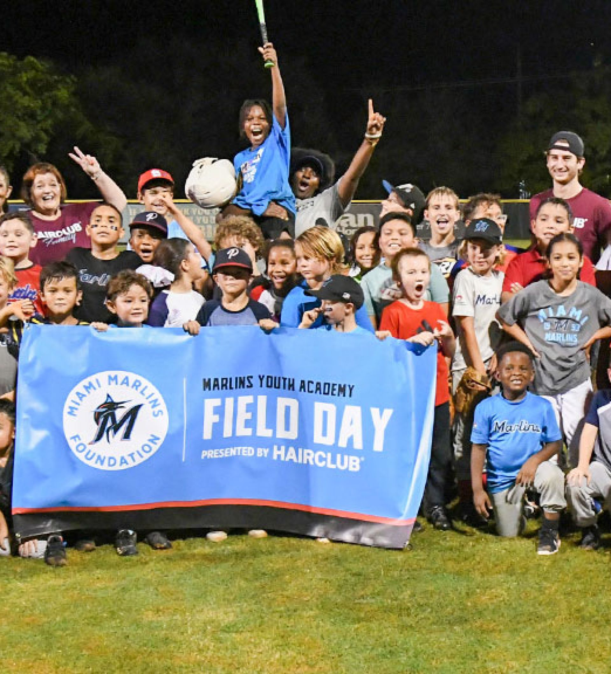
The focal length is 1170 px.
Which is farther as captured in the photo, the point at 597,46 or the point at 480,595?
the point at 597,46

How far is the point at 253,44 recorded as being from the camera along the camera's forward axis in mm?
57906

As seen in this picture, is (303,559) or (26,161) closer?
(303,559)

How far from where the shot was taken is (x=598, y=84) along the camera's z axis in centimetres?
5612

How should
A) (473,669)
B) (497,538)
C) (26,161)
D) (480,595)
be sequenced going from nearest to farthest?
(473,669)
(480,595)
(497,538)
(26,161)

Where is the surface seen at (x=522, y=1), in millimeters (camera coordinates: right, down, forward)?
(11374, -17590, 61188)

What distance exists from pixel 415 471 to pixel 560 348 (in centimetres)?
130

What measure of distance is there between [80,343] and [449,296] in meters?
2.77

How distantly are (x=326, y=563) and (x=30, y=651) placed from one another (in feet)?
6.04

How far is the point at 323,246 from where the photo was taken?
7.37m

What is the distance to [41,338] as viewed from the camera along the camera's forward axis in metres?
6.91

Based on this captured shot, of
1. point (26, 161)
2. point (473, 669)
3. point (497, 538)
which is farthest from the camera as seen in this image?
point (26, 161)

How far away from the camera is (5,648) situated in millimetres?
5316

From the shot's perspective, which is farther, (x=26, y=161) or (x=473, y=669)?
(x=26, y=161)

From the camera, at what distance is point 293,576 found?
6.30 metres

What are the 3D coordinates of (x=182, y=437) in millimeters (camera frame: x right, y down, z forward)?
(-732, 598, 6938)

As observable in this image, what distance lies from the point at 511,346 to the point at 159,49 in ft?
172

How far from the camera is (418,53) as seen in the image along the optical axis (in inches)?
2381

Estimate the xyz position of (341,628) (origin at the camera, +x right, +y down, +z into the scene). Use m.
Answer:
(0.17, 1.38, 5.50)

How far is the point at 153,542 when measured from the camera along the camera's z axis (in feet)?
22.8

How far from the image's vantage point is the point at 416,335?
22.5 feet

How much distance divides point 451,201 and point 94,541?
3.80 metres

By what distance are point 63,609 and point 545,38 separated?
5837cm
